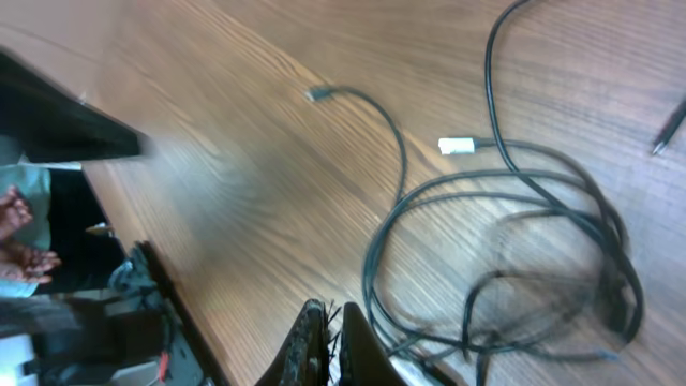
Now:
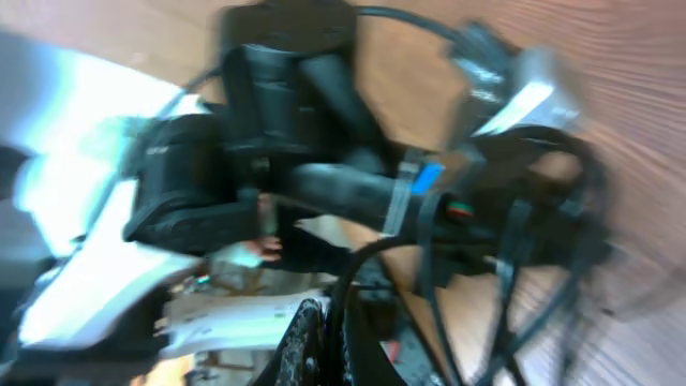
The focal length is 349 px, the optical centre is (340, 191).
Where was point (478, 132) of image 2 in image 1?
moved
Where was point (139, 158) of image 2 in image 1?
moved
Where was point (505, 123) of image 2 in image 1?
moved
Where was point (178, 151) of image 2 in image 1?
moved
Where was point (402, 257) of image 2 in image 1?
[175, 253]
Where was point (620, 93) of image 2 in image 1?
[346, 50]
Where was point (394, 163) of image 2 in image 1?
moved
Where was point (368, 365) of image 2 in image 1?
on the gripper
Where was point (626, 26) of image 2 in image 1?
out of view
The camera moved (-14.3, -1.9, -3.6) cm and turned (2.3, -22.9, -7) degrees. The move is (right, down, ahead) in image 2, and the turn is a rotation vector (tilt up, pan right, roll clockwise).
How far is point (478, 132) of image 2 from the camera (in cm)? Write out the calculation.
In image 1: it moved, so can't triangulate
Depth: about 16.1 cm
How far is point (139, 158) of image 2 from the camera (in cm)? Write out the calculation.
In image 1: it moved, so can't triangulate
Depth: about 22.3 cm
